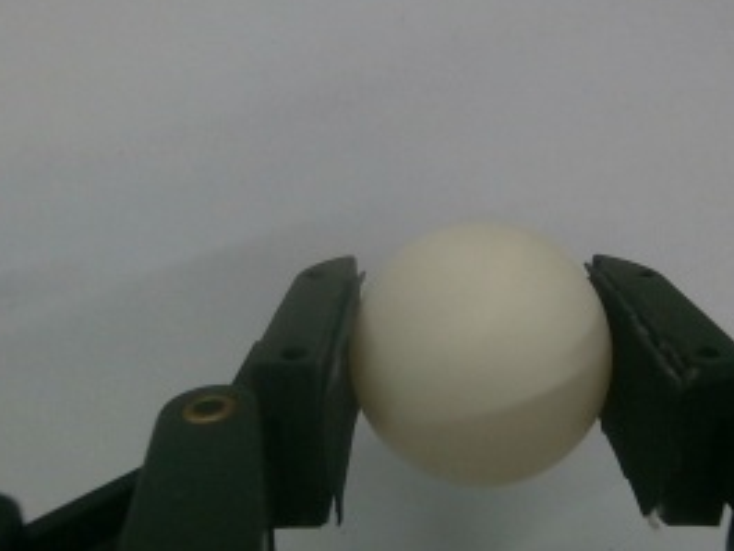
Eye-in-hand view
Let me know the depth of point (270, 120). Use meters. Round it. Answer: 0.18 meters
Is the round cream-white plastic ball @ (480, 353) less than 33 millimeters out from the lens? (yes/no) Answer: no
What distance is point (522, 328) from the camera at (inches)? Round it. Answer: 3 inches
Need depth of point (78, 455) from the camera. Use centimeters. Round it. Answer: 14 centimeters
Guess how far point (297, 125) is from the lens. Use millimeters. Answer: 185 millimeters
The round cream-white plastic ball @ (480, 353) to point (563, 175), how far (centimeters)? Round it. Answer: 13 centimeters
